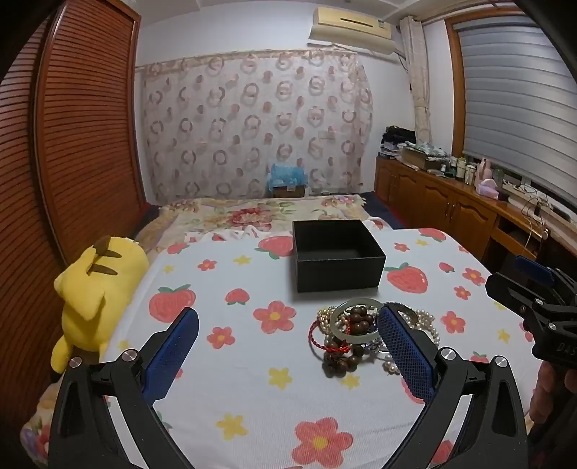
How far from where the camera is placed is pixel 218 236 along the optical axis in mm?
996

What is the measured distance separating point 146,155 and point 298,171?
5.153ft

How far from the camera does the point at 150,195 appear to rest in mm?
1987

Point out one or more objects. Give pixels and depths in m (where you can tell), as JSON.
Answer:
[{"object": "yellow plush toy", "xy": [94, 288]}, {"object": "strawberry sheet", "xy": [230, 274], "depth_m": 0.360}, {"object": "open black box", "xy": [337, 254]}]

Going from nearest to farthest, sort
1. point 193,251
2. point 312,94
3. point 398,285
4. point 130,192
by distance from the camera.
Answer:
1. point 398,285
2. point 193,251
3. point 130,192
4. point 312,94

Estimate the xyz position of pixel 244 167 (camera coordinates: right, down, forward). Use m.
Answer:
(-0.427, -0.756, 2.043)

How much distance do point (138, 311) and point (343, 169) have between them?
7.244 feet

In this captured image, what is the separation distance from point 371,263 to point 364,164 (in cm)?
219.1

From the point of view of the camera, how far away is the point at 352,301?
0.269 metres

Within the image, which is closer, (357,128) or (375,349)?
(375,349)

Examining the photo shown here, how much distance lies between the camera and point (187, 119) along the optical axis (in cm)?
169.9

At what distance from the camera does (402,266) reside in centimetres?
36.4

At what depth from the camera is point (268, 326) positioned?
0.266 metres

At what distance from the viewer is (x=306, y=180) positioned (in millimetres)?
2084

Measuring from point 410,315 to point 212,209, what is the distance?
1318mm

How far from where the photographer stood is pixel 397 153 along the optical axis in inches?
72.86

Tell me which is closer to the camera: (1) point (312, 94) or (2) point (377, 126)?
(1) point (312, 94)

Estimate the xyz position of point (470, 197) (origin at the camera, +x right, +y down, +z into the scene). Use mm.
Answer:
(1164, -306, 1044)
